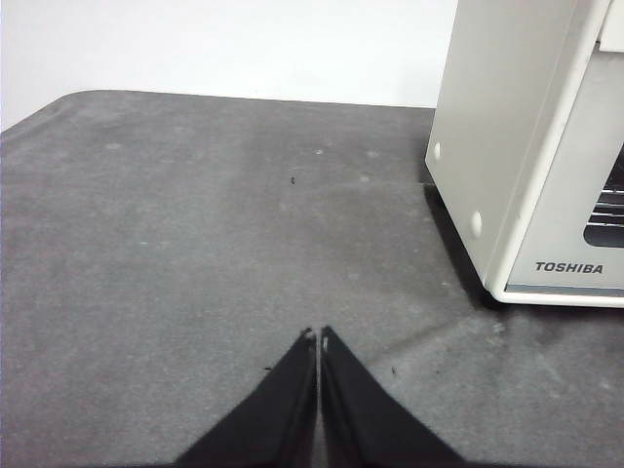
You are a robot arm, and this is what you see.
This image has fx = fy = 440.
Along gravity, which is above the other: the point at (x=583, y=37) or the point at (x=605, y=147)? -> The point at (x=583, y=37).
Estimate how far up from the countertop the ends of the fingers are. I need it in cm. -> Approx. 11.5cm.
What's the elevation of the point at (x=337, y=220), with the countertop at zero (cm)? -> Approx. 0.0cm.
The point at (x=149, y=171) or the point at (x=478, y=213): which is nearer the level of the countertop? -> The point at (x=149, y=171).
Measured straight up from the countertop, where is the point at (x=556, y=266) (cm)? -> Approx. 5.2cm.
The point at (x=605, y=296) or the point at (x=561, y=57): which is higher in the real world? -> The point at (x=561, y=57).
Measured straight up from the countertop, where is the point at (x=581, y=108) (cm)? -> Approx. 14.8cm.
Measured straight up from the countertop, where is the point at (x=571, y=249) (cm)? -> Approx. 6.6cm.
